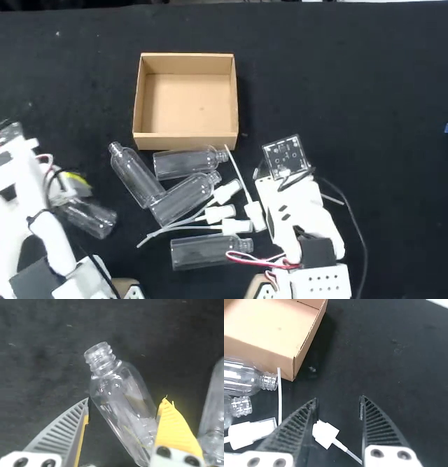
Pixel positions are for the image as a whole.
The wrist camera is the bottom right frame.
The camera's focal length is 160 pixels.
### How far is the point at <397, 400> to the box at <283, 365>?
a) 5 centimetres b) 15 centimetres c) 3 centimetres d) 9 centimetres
b)

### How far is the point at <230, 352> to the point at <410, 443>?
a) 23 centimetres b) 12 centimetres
a)

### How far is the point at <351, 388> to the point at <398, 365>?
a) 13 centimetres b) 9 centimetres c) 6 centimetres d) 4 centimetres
b)

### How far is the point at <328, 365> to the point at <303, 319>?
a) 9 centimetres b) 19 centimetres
a)

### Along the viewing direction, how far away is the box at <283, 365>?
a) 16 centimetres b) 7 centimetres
a)

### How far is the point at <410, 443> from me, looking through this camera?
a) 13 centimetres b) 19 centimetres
b)

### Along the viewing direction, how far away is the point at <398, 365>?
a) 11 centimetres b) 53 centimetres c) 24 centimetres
c)

